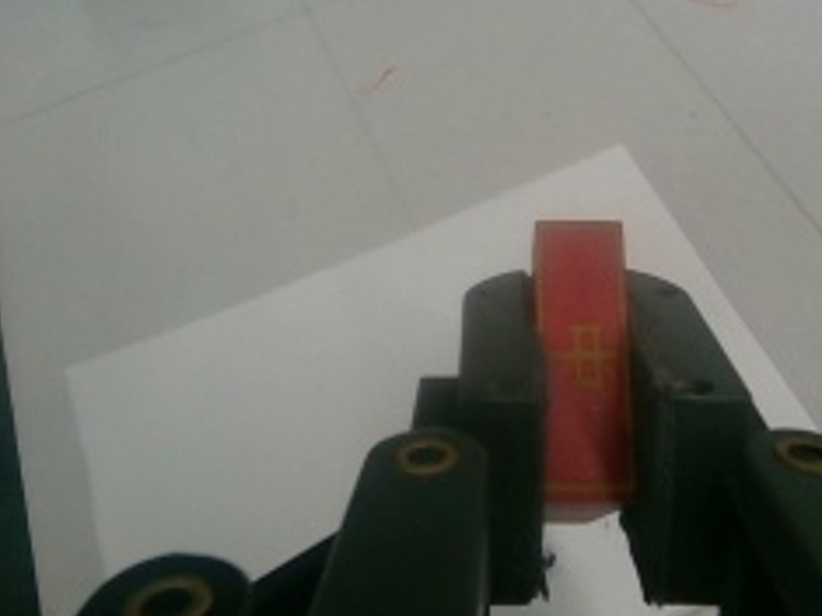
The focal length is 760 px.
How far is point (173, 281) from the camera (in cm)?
19.7
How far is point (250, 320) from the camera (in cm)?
18.6
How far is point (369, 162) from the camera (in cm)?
21.1
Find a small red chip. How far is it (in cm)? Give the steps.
Pixel: (578, 246)
Edges: (578, 220), (589, 518)
Span in the image = √((589 - 578)² + (518 - 220)²) = 298 px
Real span ≈ 3.6 cm
Distance = focal length · real span / span in the image = 760 · 3.6 / 298 = 9.2 cm
